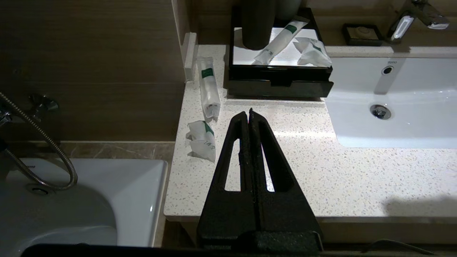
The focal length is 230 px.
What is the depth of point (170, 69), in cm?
51.0
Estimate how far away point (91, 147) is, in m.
0.742
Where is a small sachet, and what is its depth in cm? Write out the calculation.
Position in the image: (203, 140)
Opposite edges: (200, 120), (201, 158)
Size in the image = √((201 − 200)² + (158 − 120)²) = 38 px
Real size ≈ 6.8 cm
Depth = focal length × real size ÷ size in the image = 230 × 6.8 ÷ 38 = 41.2 cm
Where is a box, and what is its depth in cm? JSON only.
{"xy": [278, 87], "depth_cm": 47.7}
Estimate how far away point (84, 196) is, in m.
0.693
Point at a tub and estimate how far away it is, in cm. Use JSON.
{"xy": [89, 200], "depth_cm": 70.9}
